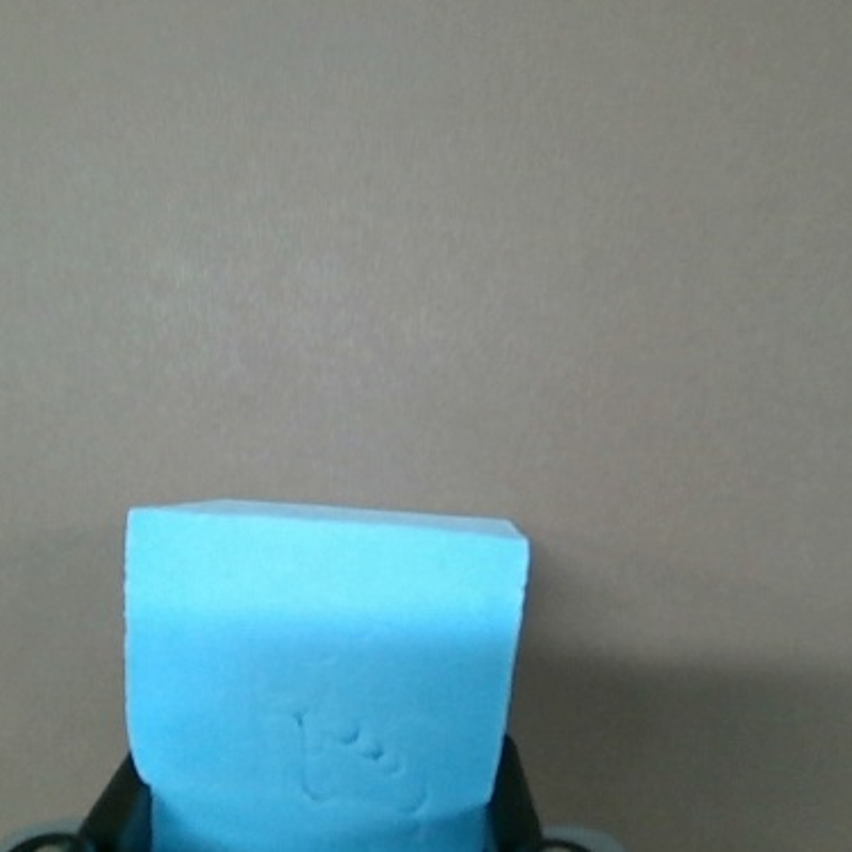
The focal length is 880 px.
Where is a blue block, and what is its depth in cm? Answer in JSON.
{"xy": [321, 655], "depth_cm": 13.4}
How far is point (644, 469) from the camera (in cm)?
19.2
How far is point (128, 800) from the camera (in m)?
0.134
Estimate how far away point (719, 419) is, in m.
0.191
